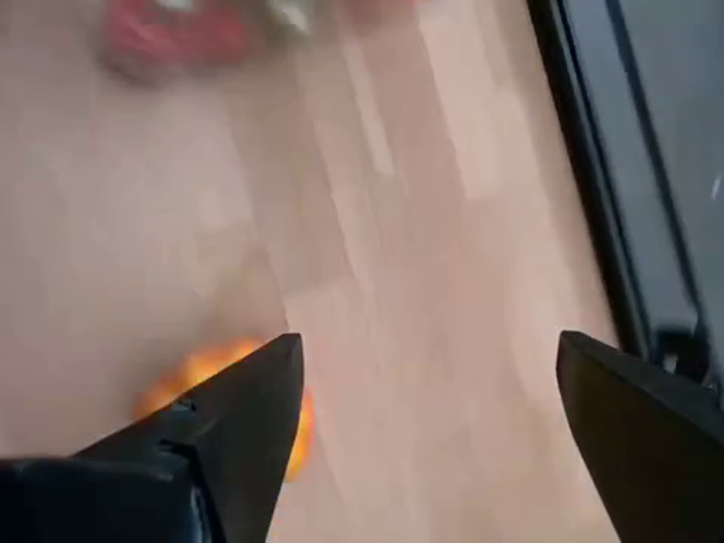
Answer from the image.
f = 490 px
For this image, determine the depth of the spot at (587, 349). The camera is 0.094 meters from the spot at (587, 349).
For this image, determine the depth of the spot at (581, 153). The camera is 0.373 meters from the spot at (581, 153).
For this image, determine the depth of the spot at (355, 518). The camera is 0.292 meters from the spot at (355, 518).
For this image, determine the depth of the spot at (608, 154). The camera is 0.371 meters from the spot at (608, 154).
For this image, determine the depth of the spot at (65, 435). The camera is 0.244 meters from the spot at (65, 435).
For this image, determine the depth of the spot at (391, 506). The camera is 0.301 meters from the spot at (391, 506).
